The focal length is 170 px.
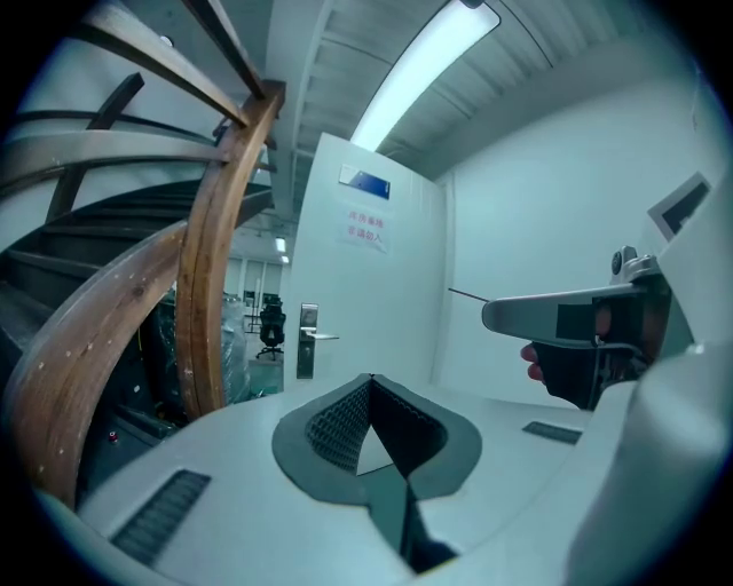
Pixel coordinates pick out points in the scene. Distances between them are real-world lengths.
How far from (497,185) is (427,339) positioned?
3.117ft

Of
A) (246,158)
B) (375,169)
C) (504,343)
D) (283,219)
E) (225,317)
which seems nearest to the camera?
(246,158)

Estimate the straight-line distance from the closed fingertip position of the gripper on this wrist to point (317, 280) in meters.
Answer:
0.627

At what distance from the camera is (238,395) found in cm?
104.4

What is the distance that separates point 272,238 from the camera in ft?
10.751

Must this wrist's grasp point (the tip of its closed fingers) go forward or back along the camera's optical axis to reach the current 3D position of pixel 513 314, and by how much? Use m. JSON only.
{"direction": "back", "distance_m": 0.019}

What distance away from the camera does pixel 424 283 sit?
0.946 metres

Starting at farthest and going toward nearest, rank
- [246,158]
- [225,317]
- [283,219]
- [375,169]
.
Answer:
[283,219]
[225,317]
[375,169]
[246,158]

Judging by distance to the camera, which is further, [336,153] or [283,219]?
[283,219]

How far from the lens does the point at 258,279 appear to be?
135.11 inches

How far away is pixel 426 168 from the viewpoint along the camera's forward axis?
1.192m

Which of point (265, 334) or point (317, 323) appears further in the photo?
point (265, 334)

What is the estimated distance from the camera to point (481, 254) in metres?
0.809

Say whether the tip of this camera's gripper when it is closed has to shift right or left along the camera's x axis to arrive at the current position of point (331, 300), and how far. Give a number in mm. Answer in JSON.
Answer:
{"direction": "left", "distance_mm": 167}

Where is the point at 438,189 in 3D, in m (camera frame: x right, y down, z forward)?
(0.453, -0.677, 1.001)

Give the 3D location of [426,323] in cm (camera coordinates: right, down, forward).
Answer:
(33.1, 18.2, 96.3)

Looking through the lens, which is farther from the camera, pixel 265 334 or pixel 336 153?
pixel 265 334

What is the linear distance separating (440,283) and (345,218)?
0.664 metres

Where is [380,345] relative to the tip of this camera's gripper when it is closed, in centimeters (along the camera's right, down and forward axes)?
(4.9, 21.0, 72.0)

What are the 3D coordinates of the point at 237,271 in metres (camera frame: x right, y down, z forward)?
(-2.992, -0.456, 3.376)

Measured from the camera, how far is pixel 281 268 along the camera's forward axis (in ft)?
11.710

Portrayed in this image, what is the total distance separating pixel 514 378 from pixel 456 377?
0.324 metres

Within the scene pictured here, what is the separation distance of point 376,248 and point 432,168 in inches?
37.06

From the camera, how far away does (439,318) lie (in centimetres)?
100.9

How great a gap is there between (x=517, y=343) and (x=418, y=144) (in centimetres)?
159.6

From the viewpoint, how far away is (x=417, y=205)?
3.013ft

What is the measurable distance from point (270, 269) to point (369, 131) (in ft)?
11.295
